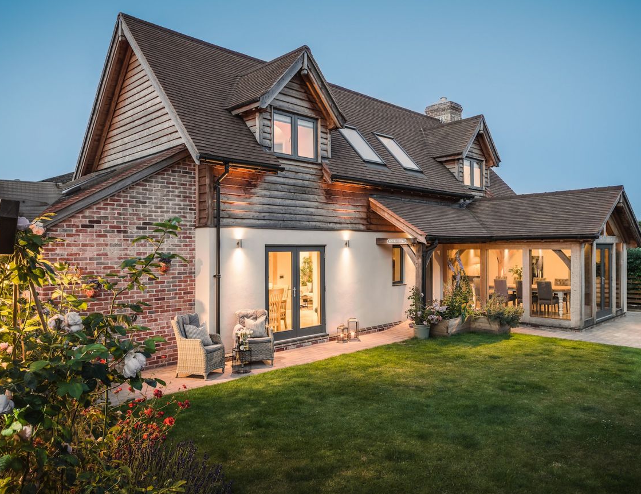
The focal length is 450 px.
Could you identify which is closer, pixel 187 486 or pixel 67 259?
pixel 187 486

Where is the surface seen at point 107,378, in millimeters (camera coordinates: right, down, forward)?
(-1268, 781, 2675)

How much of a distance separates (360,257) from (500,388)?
5897mm

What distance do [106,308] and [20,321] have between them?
16.0 ft

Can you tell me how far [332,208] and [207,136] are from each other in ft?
12.8

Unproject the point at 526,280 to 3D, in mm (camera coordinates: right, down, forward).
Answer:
(6425, 1036, 13805)

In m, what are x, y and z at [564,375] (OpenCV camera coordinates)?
(4.66, 2.45, 8.44)

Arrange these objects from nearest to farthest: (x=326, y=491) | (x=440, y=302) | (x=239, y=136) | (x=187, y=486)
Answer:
(x=187, y=486) < (x=326, y=491) < (x=239, y=136) < (x=440, y=302)

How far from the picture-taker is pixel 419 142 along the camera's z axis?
1854 cm

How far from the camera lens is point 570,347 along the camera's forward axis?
10.8m

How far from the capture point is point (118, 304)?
3348 millimetres

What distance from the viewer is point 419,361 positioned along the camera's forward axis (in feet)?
31.6

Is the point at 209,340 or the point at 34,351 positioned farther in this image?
the point at 209,340

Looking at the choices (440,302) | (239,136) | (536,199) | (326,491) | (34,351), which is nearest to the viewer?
(34,351)

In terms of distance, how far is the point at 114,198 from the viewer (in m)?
8.69

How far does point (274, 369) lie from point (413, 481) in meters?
4.88

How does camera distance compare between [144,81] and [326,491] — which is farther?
[144,81]

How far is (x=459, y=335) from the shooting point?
40.2ft

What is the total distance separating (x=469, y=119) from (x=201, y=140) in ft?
41.0

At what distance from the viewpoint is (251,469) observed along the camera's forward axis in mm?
4923

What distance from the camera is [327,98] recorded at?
1165 cm

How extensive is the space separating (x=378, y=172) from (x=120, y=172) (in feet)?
23.8

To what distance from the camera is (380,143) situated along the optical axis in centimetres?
1584
